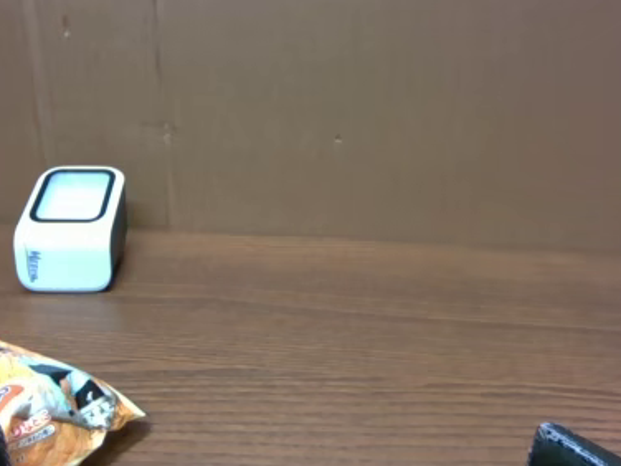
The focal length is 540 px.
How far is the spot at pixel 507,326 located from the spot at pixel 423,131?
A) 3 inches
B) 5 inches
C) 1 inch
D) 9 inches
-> D)
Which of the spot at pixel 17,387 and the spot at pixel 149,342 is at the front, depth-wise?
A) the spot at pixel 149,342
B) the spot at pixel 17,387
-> B)
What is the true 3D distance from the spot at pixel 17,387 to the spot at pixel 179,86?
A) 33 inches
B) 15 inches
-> B)
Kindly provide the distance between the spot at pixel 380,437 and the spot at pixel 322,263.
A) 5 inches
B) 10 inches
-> B)
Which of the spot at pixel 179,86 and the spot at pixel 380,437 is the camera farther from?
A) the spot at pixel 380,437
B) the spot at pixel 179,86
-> B)
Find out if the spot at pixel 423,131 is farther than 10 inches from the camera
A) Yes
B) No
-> A)
